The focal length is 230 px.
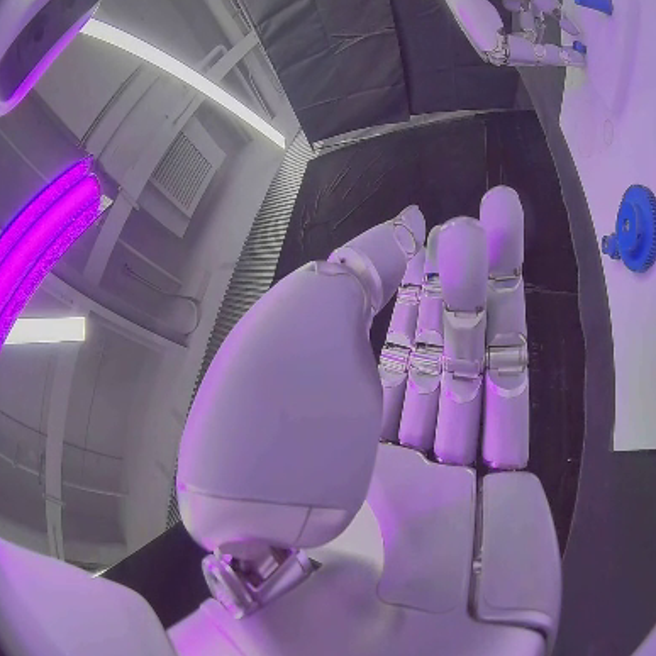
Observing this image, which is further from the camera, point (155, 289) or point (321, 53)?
point (155, 289)

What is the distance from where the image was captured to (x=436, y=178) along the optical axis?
82.4cm

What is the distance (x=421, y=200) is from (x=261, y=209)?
42.76 inches

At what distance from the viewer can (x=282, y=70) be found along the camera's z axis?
3.025 ft

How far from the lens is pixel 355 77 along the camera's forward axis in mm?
884

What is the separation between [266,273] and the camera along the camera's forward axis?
121.7 centimetres

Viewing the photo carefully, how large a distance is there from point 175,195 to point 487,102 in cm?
212.9

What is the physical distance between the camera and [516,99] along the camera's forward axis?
66.2 cm

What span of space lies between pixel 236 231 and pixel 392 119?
122.9cm

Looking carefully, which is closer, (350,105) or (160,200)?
(350,105)

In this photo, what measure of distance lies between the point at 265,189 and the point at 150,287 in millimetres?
1048

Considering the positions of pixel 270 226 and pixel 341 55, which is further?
pixel 270 226

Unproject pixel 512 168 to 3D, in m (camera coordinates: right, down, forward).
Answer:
(0.741, -0.516, 0.647)

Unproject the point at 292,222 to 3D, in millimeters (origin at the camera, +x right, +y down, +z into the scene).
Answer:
(-206, -467, 1230)

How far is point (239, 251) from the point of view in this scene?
1543 millimetres

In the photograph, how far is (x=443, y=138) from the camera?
864mm

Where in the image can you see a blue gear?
[636,227]

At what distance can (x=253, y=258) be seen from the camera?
1.339 m
